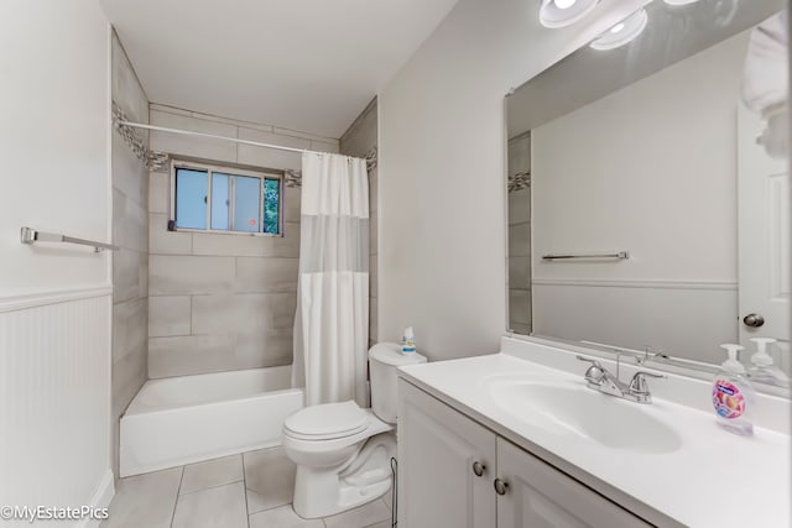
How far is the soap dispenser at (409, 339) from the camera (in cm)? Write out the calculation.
Edges: (408, 327), (409, 353)
Physical size ≈ 13.4 cm
Size in the image = √((409 - 408)² + (353 - 327)²) = 26 px
Focal length ≈ 350 px
Depth = focal length × physical size / size in the image = 350 × 13.4 / 26 = 180.4 cm
